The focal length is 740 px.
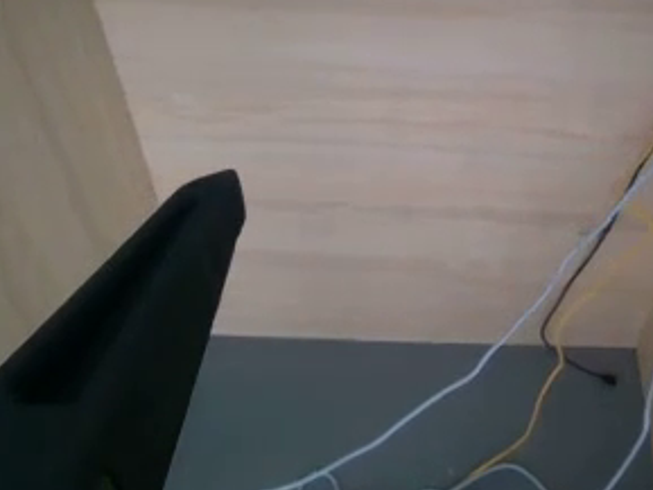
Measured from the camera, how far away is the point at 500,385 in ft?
3.906

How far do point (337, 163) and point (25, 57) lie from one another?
382 millimetres

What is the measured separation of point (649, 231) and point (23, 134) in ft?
2.516

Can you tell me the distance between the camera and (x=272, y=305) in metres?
1.247

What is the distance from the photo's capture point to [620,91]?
33.54 inches

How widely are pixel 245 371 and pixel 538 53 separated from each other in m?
0.711

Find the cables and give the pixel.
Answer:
(502, 479)

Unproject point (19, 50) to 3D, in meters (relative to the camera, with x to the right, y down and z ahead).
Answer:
(-0.275, -0.179, 0.756)

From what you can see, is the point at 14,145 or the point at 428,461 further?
the point at 428,461

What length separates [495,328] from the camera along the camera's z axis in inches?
47.71

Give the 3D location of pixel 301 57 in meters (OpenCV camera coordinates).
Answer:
(-0.027, -0.218, 0.900)

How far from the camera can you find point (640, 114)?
34.25 inches

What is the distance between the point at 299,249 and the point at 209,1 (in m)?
0.401

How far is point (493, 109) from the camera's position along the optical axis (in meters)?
0.905

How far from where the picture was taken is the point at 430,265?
44.37 inches

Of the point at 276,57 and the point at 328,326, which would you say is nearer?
the point at 276,57

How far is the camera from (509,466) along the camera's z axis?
1.108m

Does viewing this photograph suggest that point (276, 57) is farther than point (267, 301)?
No
